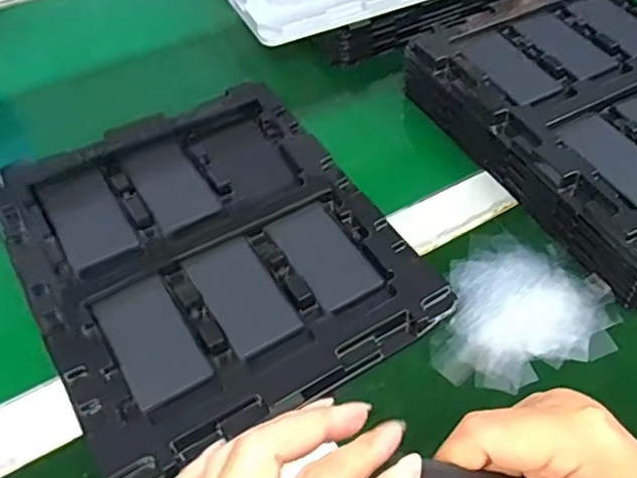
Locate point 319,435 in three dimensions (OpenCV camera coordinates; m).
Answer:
(0.001, 0.073, 0.233)

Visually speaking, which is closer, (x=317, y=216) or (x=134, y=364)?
(x=134, y=364)

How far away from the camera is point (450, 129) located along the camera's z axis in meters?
0.499

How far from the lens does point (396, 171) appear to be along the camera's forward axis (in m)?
0.619

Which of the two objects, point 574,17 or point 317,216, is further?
point 574,17

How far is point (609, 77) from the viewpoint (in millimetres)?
462

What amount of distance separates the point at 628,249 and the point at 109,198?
0.355 meters

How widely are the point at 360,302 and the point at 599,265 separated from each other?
0.161 metres

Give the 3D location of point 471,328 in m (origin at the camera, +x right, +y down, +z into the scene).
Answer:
(0.098, 0.058, 0.389)

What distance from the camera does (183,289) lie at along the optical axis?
423 millimetres

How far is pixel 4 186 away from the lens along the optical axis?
49.2 centimetres

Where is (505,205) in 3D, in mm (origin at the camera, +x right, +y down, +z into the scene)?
(139, -24, 452)

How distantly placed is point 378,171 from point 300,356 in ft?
0.950

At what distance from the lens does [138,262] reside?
17.44 inches

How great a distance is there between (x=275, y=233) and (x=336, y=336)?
97mm

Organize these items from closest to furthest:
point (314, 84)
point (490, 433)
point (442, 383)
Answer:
1. point (490, 433)
2. point (442, 383)
3. point (314, 84)

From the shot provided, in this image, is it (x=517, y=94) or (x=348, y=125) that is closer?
(x=517, y=94)

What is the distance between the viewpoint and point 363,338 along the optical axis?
1.249ft

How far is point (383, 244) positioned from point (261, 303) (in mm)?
90

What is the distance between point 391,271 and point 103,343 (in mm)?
178

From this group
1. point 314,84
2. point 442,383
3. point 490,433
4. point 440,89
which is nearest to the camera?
point 490,433

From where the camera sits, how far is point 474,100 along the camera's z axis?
460 millimetres

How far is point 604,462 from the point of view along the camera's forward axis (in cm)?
20.3
